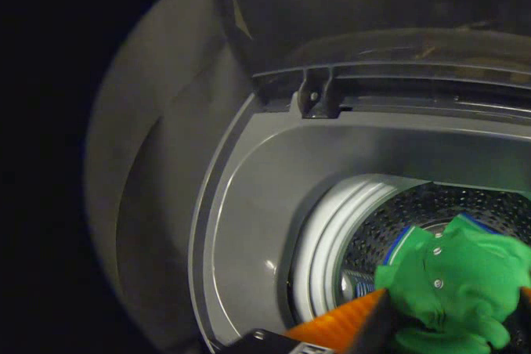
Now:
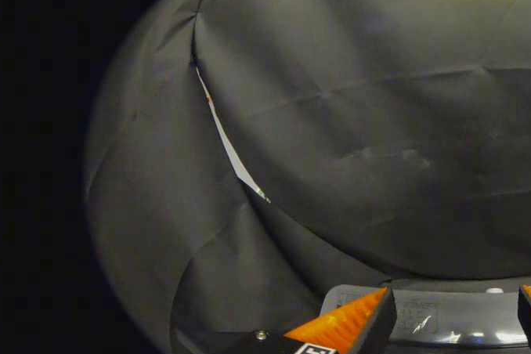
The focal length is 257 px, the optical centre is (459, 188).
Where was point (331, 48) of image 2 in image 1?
out of view
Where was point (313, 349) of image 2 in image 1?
on the gripper
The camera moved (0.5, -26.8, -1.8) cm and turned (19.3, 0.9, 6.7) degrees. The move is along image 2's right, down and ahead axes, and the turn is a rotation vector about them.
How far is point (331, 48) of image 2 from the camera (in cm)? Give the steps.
Match in image 1: out of view, so can't triangulate
Depth ≈ 26.9 cm
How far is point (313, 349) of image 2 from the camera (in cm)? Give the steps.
Match in image 1: it moves with the camera, so can't triangulate
Depth ≈ 6.6 cm
